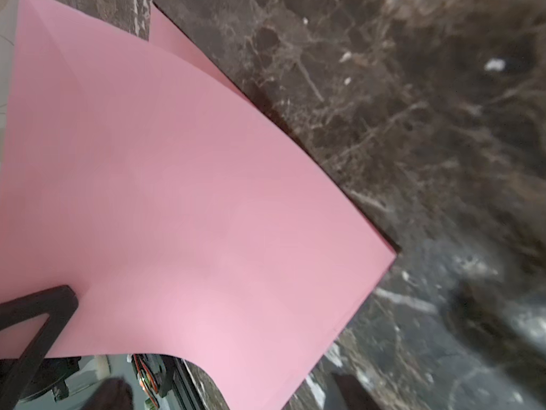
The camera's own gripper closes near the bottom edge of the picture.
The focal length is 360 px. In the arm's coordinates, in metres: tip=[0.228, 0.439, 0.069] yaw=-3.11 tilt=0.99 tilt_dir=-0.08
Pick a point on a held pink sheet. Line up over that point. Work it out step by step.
Held pink sheet: at (161, 205)
Going straight down, the gripper lands at: (363, 315)
Error right in the picture ≈ -0.102 m
Error up in the picture ≈ 0.008 m
Picture right, in the arm's axes = (cos(yaw), sin(yaw)) = (cos(-3.11), sin(-3.11)) = (-1.000, -0.032)
Picture up, in the arm's axes = (-sin(yaw), cos(yaw)) = (0.032, -1.000)
Move = error right × picture right + error up × picture up = -0.102 × (-1.000, -0.032) + 0.008 × (0.032, -1.000) = (0.102, -0.005) m
New position = tip + move = (0.228, 0.439) + (0.102, -0.005) = (0.330, 0.434) m
Length of the move = √(0.102² + (-0.005)²) = 0.102 m
Lined up before moving (within 0.02 m)? 0.102 ≥ 0.02, so no
